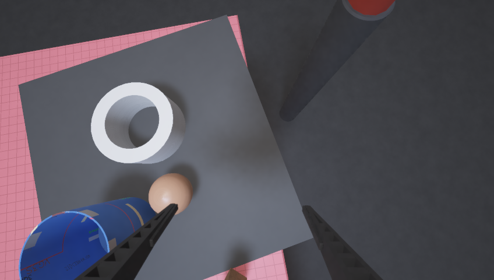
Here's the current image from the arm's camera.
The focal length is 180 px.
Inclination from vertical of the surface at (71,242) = 1°
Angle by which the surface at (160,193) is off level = 9°
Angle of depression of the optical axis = 81°
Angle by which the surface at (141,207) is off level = 88°
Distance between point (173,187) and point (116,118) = 6 inches
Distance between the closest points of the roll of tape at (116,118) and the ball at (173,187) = 1 inch
